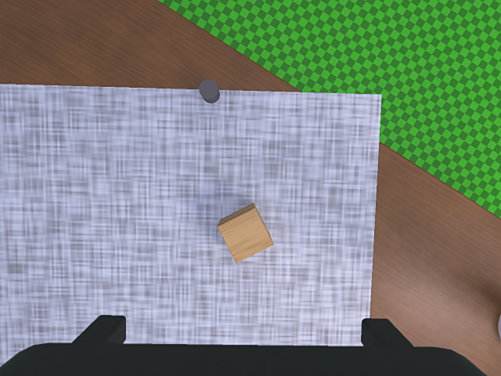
- Looking down the gripper's axis, how far ahead of the tips is the cylinder? A rough figure will do.
- 267mm.
- Looking down the gripper's axis, how far ahead of the tips is the block? A rough figure will do.
- 253mm.
- Looking down the gripper's axis, how far ahead of the tips is the spot at pixel 282,261? A rough figure will do.
- 307mm.
- Looking down the gripper's axis, how far ahead of the tips is the spot at pixel 355,250? A rough figure will do.
- 307mm.
- Looking down the gripper's axis, how far ahead of the tips is the spot at pixel 30,291? A rough figure will do.
- 306mm.
- Does aligning the hand with the cylinder involve moving right?
- No.
- Horizontal alignment with the spot at pixel 30,291 requires moving which way, left or right?
- Left.
